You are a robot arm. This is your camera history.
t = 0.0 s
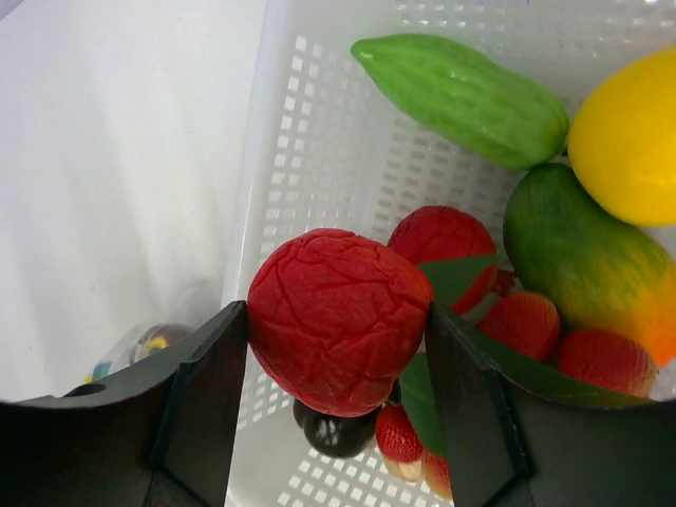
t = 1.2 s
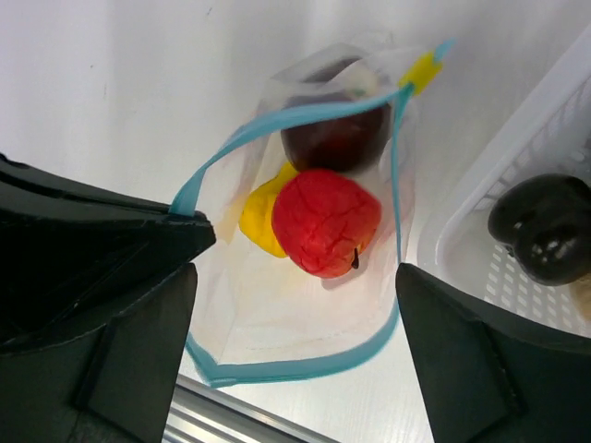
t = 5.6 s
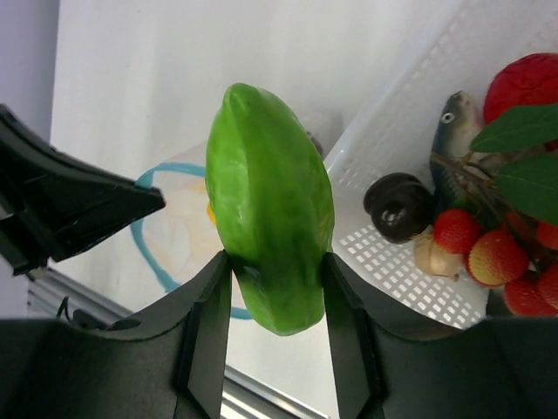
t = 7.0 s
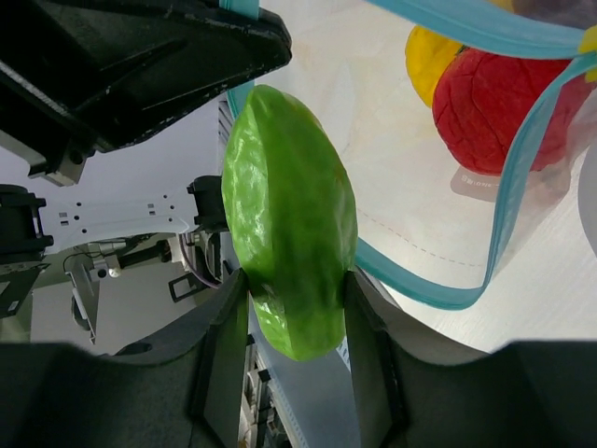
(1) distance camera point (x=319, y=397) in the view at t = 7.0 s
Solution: approx. 64.4 centimetres
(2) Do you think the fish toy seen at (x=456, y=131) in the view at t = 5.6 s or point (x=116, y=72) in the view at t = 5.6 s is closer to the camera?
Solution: the fish toy seen at (x=456, y=131) in the view at t = 5.6 s
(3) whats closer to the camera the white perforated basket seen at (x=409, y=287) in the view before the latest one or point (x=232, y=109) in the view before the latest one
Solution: point (x=232, y=109) in the view before the latest one
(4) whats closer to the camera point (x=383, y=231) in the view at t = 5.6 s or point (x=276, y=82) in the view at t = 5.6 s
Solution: point (x=383, y=231) in the view at t = 5.6 s
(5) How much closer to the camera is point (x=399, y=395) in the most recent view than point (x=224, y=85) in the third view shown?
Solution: 42.4 centimetres
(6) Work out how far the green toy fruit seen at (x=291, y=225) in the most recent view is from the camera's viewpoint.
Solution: approx. 12.1 centimetres
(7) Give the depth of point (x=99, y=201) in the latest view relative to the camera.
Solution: approx. 46.5 centimetres
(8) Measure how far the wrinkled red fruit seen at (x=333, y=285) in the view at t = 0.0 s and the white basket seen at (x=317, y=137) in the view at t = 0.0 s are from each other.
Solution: approx. 14.8 centimetres
